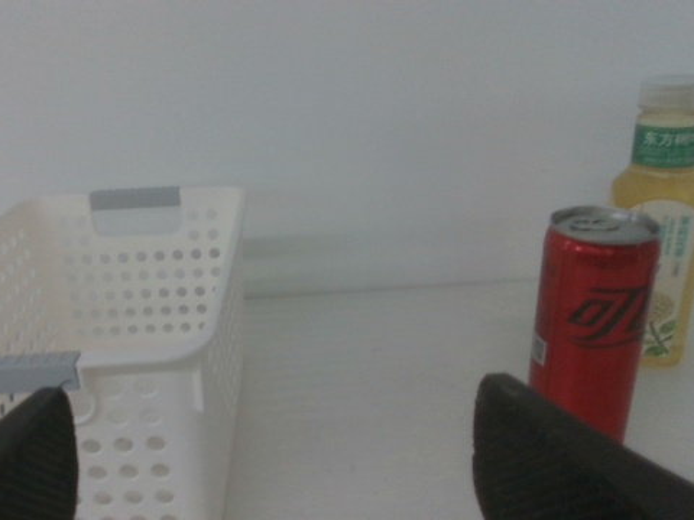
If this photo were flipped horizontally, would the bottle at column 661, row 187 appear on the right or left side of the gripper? left
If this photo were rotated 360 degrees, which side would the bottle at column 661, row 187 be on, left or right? right
